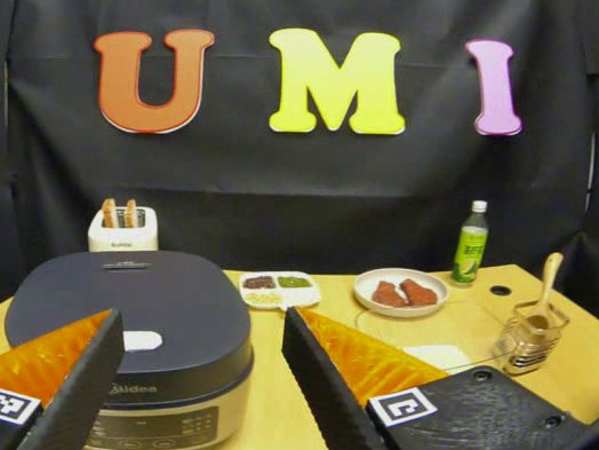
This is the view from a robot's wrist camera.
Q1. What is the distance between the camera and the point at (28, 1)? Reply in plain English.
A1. The camera sees the point at (28, 1) at a depth of 61.9 cm.

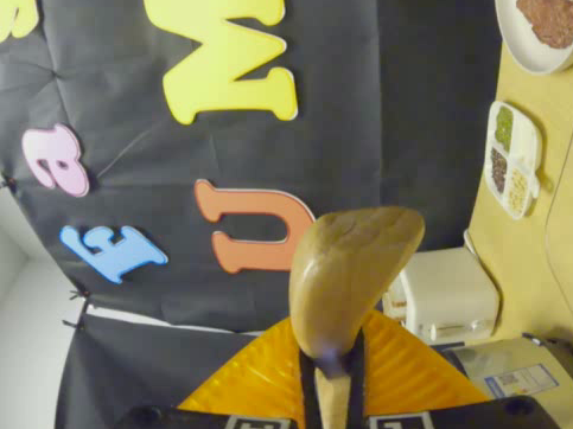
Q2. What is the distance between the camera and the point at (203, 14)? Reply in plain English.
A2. The camera sees the point at (203, 14) at a depth of 60.8 cm.

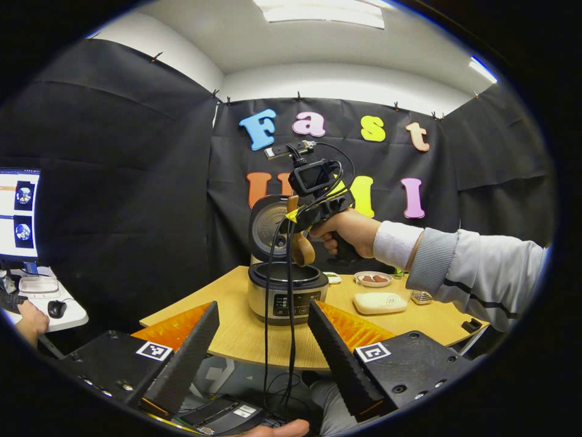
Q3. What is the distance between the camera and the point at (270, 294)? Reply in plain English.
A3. The camera sees the point at (270, 294) at a depth of 43.6 cm.

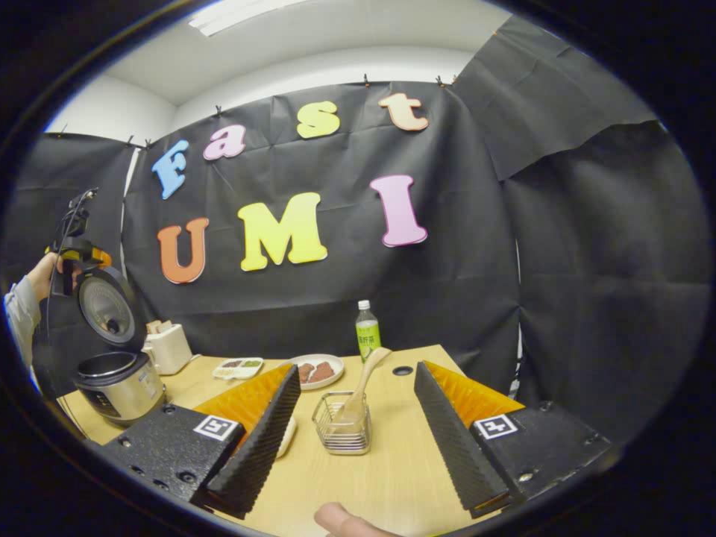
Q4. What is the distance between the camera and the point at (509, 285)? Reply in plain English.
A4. The camera sees the point at (509, 285) at a depth of 81.0 cm.

